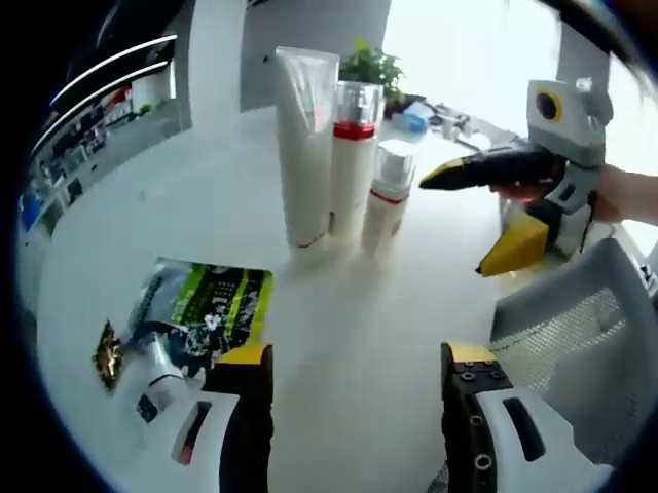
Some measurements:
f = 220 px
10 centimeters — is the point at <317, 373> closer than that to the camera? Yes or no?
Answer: No.
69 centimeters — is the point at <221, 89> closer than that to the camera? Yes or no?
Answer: No.
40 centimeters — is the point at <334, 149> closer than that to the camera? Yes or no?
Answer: Yes.
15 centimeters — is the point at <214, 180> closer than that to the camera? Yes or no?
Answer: No.
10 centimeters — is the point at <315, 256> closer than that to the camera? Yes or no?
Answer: No.
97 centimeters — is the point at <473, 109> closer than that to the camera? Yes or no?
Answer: No.
